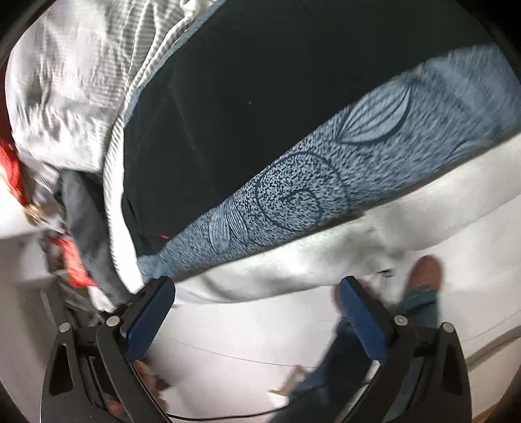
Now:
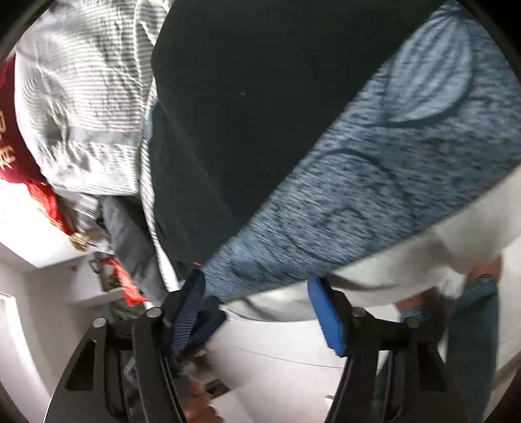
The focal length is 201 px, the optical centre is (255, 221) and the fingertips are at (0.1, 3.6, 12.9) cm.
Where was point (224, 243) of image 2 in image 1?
[203, 214]
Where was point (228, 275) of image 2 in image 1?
[199, 242]
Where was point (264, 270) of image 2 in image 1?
[234, 237]
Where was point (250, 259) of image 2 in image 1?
[225, 226]
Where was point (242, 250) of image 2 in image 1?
[220, 217]
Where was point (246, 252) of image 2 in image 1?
[223, 219]
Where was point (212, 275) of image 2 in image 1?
[183, 244]
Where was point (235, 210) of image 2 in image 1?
[217, 186]
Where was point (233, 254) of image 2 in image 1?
[211, 222]
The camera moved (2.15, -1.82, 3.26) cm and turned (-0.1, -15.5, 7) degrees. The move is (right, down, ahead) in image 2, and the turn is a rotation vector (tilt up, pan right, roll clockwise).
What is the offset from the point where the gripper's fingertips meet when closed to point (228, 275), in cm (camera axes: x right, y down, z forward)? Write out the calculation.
Match in image 1: (199, 242)
Lens distortion: small
Corrected for the turn = (199, 242) rotated by (0.1, 15.5, -7) degrees = (257, 244)
Parallax in y = 244 - 275 = -31 px
Pixels from centre = 244 - 221 = 23 px
Depth = (focal length · move down - pixels from centre · move ahead) / parallax = (201 · (-1.82) - 23 · 3.26) / (-31) = (-365.82 - 74.98) / (-31) = -440.8 / (-31) = 14.2 cm
Right of the camera = (x - centre x) · depth / focal length = (228 - 255) · 14.2 / 201 = -1.9 cm
Down from the camera = (y - centre y) · depth / focal length = (275 - 221) · 14.2 / 201 = 3.8 cm
From the fingertips = (right, down, depth) - fingertips = (-1.9, 3.8, 14.2) - (0.1, 3.6, 12.9) = (-2.0, 0.2, 1.3) cm
Between the fingers? maybe
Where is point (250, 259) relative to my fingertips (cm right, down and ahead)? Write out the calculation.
Match in image 1: (225, 226)
Lens distortion: small
Corrected for the turn = (225, 226) rotated by (0.1, 15.5, -7) degrees = (280, 226)
Parallax in y = 226 - 259 = -33 px
Pixels from centre = 226 - 221 = 5 px
Depth = (focal length · move down - pixels from centre · move ahead) / parallax = (201 · (-1.82) - 5 · 3.26) / (-33) = (-365.82 - 16.3) / (-33) = -382.12 / (-33) = 11.6 cm
Right of the camera = (x - centre x) · depth / focal length = (250 - 255) · 11.6 / 201 = -0.3 cm
Down from the camera = (y - centre y) · depth / focal length = (259 - 221) · 11.6 / 201 = 2.2 cm
From the fingertips = (right, down, depth) - fingertips = (-0.3, 2.2, 11.6) - (0.1, 3.6, 12.9) = (-0.4, -1.4, -1.3) cm
Between the fingers? maybe
